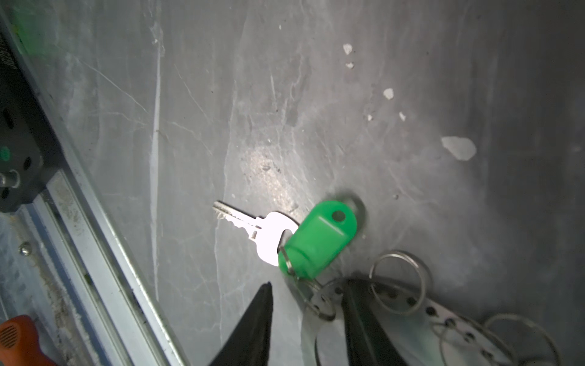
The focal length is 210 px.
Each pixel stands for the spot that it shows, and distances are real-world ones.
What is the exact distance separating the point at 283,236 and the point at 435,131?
8.4 centimetres

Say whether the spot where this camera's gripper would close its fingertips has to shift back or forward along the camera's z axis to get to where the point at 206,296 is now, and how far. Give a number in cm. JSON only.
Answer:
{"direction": "forward", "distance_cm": 2.9}

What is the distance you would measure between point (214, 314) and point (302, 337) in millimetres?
85

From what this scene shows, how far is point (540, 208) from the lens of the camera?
8.0cm

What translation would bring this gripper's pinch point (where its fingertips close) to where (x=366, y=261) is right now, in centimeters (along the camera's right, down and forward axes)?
(3.0, -1.2, 0.4)

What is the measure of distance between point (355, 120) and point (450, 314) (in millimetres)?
87

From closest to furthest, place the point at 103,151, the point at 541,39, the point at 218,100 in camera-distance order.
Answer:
the point at 541,39, the point at 218,100, the point at 103,151

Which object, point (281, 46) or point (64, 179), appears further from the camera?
point (64, 179)

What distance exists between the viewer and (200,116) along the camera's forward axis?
4.61 inches

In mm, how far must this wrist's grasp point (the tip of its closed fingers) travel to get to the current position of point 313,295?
8

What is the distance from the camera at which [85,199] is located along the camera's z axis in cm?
14.5

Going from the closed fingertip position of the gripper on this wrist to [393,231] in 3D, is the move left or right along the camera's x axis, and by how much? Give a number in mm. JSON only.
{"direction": "right", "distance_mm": 41}

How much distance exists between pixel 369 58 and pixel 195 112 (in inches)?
3.80

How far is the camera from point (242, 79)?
10.9 centimetres

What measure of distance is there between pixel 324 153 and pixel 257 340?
0.07m

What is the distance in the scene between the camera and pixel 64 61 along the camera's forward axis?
5.62 inches

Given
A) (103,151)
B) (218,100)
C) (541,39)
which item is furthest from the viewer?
(103,151)

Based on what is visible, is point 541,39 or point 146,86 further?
point 146,86

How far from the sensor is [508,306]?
0.278 ft

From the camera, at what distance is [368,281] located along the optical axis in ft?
0.32

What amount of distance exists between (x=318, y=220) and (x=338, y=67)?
0.07 m

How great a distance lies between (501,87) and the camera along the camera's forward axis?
81 millimetres

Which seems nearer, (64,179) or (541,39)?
(541,39)

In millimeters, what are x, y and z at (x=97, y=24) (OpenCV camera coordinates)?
(-136, -92, 133)

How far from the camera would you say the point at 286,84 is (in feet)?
0.34

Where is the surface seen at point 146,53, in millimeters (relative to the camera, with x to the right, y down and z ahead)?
(-97, -70, 124)

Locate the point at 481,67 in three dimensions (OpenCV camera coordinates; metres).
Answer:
(0.070, -0.041, 0.082)
